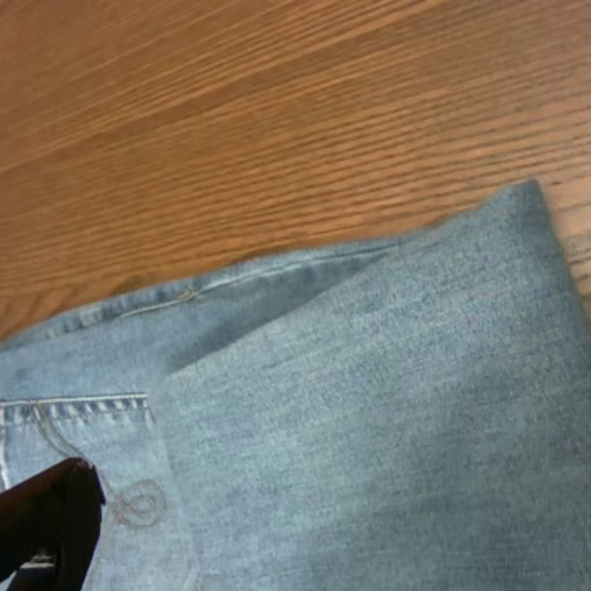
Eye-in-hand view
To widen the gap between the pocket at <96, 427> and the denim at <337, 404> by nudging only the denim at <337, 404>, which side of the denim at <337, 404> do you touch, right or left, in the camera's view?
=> left
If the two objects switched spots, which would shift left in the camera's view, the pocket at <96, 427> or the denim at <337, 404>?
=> the denim
